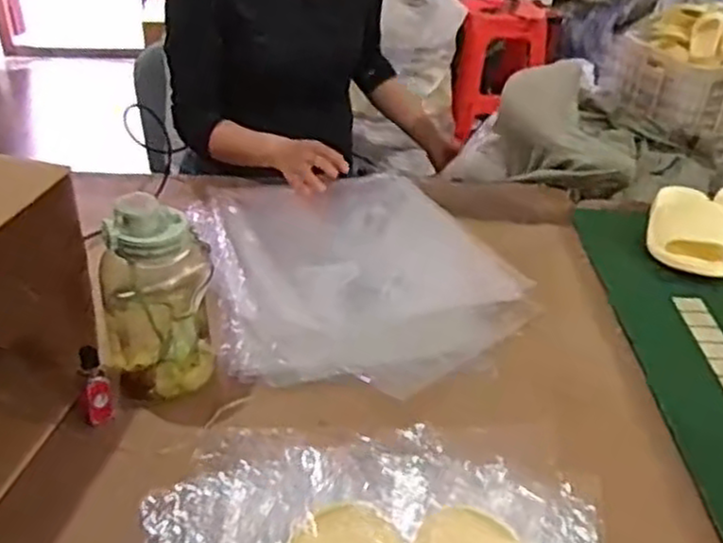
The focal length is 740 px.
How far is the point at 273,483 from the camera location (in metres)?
0.661

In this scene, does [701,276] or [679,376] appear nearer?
[679,376]

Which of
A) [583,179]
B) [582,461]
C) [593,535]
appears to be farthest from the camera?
[583,179]

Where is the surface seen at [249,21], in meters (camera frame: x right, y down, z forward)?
(-0.179, -0.398, 1.180)

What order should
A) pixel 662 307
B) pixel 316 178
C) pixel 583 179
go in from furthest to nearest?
1. pixel 583 179
2. pixel 316 178
3. pixel 662 307

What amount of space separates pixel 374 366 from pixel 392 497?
0.179 meters

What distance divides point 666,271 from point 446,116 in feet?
6.248

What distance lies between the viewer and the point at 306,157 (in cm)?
110.0

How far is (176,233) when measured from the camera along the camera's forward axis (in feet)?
2.290

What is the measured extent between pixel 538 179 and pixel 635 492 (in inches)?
26.41

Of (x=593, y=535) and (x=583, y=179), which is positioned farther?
(x=583, y=179)

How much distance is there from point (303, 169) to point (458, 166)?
0.448 meters

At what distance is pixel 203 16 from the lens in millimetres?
1168

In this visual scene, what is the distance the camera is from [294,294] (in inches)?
33.82

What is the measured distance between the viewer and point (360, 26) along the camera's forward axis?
133.5cm

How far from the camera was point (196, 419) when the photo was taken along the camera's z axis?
78.6 cm

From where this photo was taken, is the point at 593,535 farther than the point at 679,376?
No

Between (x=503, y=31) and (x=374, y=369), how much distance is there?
2168 mm

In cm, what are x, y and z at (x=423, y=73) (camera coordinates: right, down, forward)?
(22.3, -71.2, 267.6)

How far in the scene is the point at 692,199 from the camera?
3.603 ft

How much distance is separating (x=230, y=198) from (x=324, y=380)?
1.344 feet

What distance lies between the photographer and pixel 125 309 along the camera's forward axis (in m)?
0.774

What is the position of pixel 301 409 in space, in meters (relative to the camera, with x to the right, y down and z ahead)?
(-0.063, 0.144, 0.766)
